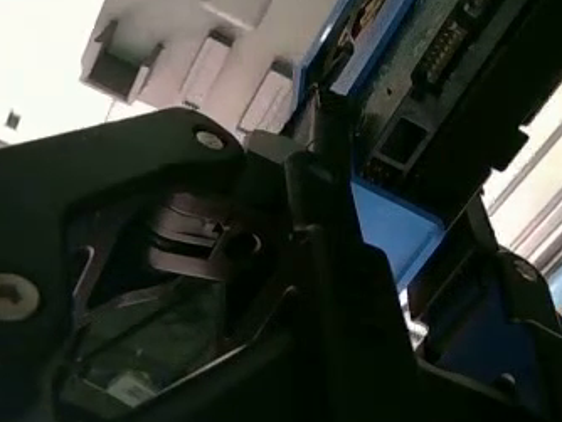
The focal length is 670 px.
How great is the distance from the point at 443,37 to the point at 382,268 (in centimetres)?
5.2

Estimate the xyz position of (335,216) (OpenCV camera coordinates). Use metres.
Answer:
(0.008, 0.001, 0.102)

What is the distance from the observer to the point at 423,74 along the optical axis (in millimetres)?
125

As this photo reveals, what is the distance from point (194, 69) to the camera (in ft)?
1.538

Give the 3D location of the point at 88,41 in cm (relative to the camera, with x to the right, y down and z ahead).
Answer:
(-13.2, -11.7, 47.1)

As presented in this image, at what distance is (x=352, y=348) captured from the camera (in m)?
0.077

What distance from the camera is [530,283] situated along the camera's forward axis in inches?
4.64

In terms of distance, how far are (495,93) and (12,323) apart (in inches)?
3.51

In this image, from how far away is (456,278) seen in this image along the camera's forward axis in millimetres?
128

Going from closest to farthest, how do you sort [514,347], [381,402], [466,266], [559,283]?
[381,402] → [514,347] → [466,266] → [559,283]

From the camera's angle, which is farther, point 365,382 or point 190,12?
point 190,12

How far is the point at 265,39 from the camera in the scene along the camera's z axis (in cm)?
46.2

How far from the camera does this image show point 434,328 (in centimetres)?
12.7

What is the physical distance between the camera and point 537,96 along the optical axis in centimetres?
11.9

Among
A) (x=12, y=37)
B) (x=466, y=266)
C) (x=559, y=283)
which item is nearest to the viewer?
(x=466, y=266)

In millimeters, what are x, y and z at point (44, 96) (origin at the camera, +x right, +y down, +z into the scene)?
(-174, -85, 510)

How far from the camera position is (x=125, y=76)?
46.9 centimetres

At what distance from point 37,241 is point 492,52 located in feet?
0.270

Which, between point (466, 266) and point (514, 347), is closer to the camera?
point (514, 347)

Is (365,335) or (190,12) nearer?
(365,335)

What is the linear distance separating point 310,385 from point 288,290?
0.059ft

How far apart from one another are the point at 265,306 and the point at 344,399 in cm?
3.1

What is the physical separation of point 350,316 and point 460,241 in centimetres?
5.8
